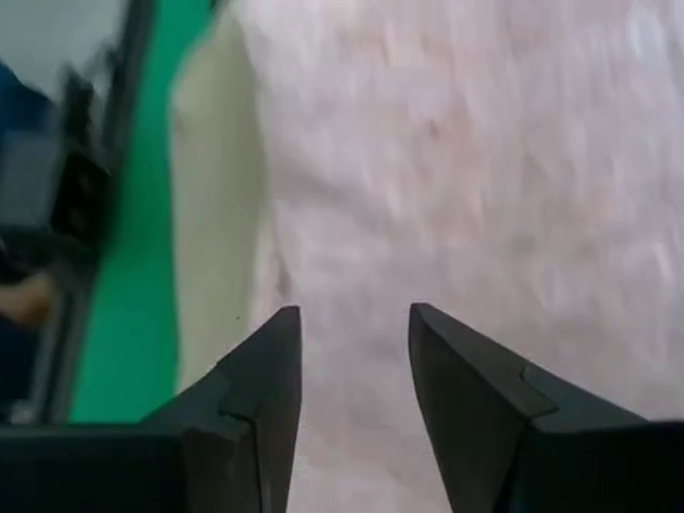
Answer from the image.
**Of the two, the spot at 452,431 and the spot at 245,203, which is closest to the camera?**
The spot at 452,431.

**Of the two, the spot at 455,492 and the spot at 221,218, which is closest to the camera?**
The spot at 455,492.

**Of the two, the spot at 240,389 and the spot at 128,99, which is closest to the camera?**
The spot at 240,389.

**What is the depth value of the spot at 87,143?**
9 in.

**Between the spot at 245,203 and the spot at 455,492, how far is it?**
6 in.

